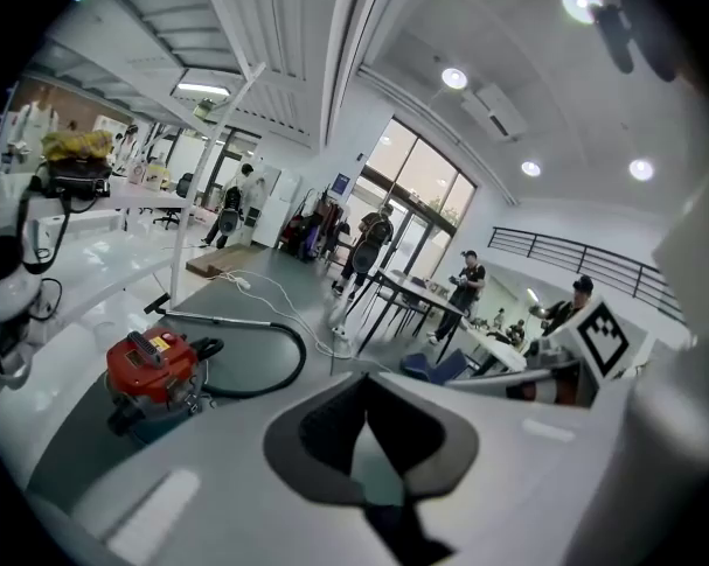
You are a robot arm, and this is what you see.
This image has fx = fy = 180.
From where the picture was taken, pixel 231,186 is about 2.52 m away.
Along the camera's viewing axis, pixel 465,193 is 5.06 m out.
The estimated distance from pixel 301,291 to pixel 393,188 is 3.96 m.
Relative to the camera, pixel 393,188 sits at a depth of 4.51 m.
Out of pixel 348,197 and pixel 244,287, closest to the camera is pixel 244,287.
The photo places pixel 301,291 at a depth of 2.30 m.
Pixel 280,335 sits 1.32 m from the camera.
